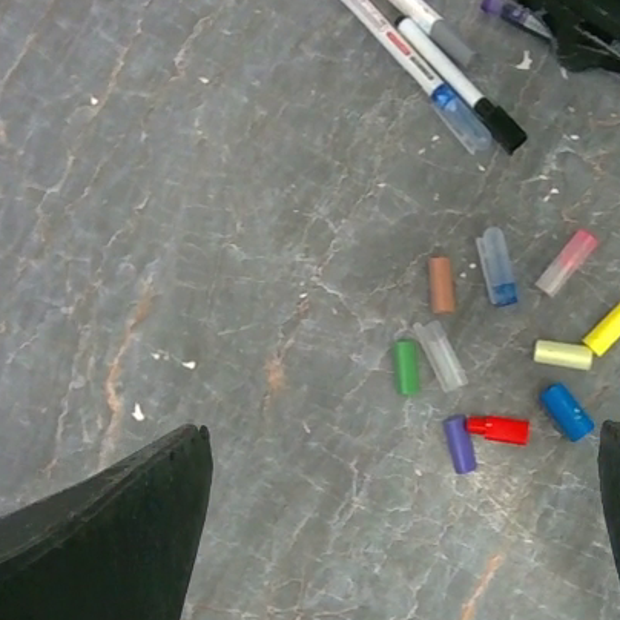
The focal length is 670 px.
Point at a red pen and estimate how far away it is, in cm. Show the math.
Location: (497, 428)
Edges: (465, 424), (528, 433)
Apparent span = √((528 - 465)² + (433 - 424)²) = 64 px
True span ≈ 3.4 cm
Distance from the camera = focal length × true span / apparent span = 670 × 3.4 / 64 = 35.6 cm
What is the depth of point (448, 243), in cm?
38.0
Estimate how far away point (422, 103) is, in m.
0.385
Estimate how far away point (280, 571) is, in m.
0.399
